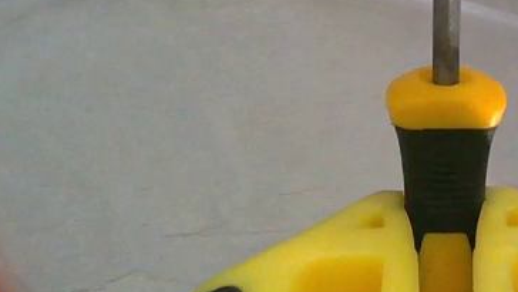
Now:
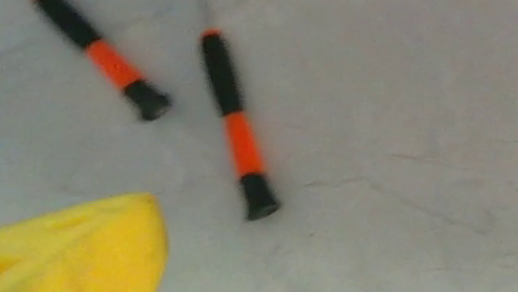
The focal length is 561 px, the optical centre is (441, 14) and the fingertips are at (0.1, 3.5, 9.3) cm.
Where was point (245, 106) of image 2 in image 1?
out of view
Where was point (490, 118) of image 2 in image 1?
[277, 170]
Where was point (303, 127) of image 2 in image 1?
[51, 228]
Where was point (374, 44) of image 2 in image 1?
[130, 106]
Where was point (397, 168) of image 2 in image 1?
[176, 250]
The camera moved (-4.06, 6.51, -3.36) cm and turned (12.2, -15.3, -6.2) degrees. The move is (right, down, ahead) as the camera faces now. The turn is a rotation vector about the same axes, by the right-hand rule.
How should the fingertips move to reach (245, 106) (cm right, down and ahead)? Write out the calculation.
Same point in image 1: out of view, so can't triangulate
Depth by eye ≈ 27.0 cm
Right of the camera = (x - centre x) * depth / focal length = (245 - 441) * 27.0 / 561 = -9.4 cm
Down from the camera = (y - centre y) * depth / focal length = (106 - 14) * 27.0 / 561 = 4.4 cm
Offset = (right, down, depth) - fingertips = (-9.4, 4.4, 27.0) - (0.1, 3.5, 9.3) = (-9.5, 0.9, 17.7) cm
Between the fingers? no
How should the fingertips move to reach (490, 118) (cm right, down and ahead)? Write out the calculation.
Same point in image 1: (277, 170)
Lens distortion: small
With the camera's turn undone = (277, 170) rotated by (-12.2, 15.3, 6.2) degrees = (402, 286)
Parallax in y = 286 - 118 = 168 px
Pixels from centre = 286 - 14 = 272 px
Depth = (focal length * move down - pixels from centre * move ahead) / parallax = (561 * 6.51 - 272 * (-3.36)) / 168 = (3652.11 - (-913.92)) / 168 = 4566.03 / 168 = 27.2 cm
Right of the camera = (x - centre x) * depth / focal length = (490 - 441) * 27.2 / 561 = 2.4 cm
Down from the camera = (y - centre y) * depth / focal length = (118 - 14) * 27.2 / 561 = 5.0 cm
Offset = (right, down, depth) - fingertips = (2.4, 5.0, 27.2) - (0.1, 3.5, 9.3) = (2.3, 1.5, 17.9) cm
Between the fingers? no
